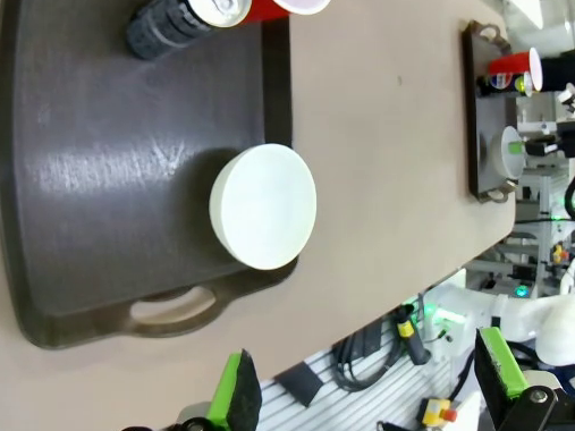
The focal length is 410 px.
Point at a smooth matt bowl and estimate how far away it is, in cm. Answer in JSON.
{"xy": [262, 206], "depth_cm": 37.1}
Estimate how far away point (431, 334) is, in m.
0.997
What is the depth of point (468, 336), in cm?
100.4
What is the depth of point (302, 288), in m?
0.476
